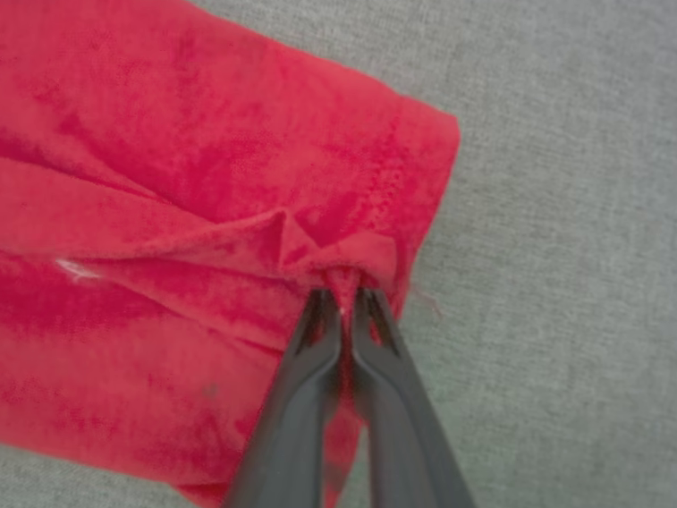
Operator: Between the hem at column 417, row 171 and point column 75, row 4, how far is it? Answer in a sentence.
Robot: Going straight from point column 75, row 4 to the hem at column 417, row 171 covers 104 mm.
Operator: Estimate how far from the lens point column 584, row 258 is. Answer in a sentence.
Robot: The estimated depth of point column 584, row 258 from the camera is 133 mm.
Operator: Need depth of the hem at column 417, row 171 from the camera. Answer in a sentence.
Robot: From the lens, the hem at column 417, row 171 is about 121 mm away.
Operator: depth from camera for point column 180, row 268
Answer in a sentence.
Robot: The distance between the lens and point column 180, row 268 is 118 mm.
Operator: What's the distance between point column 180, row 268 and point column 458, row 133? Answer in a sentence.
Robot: Point column 180, row 268 and point column 458, row 133 are 85 mm apart.
